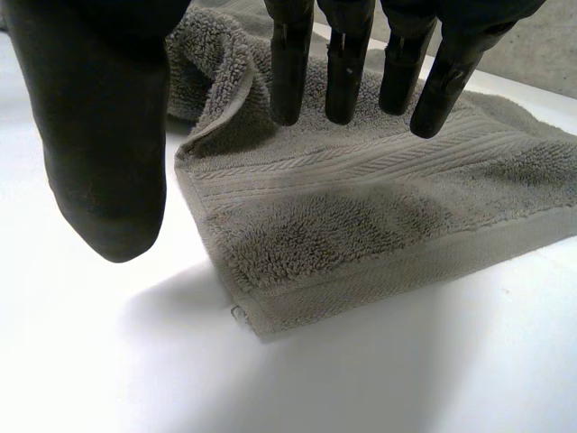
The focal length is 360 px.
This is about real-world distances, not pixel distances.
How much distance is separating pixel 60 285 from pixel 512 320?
16.8cm

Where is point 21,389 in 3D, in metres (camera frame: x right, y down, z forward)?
(-0.072, 0.048, 0.096)

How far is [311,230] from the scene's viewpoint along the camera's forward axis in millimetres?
158

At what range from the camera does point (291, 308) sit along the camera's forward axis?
127 mm

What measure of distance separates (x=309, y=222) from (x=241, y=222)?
31 mm

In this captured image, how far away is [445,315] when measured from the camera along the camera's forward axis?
13.4 centimetres

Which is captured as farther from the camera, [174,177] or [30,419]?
[174,177]

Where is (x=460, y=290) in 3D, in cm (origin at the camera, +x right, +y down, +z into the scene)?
(7.2, 3.2, 14.5)

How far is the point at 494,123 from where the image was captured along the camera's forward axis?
8.85 inches

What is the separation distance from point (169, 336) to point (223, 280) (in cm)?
2.8

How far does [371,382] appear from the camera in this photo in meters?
0.110

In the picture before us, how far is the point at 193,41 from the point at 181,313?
146 mm

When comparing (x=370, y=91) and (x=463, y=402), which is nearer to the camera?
(x=463, y=402)

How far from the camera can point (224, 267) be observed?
137mm

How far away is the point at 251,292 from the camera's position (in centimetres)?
13.0

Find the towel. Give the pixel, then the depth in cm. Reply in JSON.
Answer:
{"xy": [361, 225], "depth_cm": 16.5}

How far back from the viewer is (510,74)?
0.616 meters

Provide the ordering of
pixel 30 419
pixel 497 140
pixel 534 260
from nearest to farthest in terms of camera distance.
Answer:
pixel 30 419 → pixel 534 260 → pixel 497 140
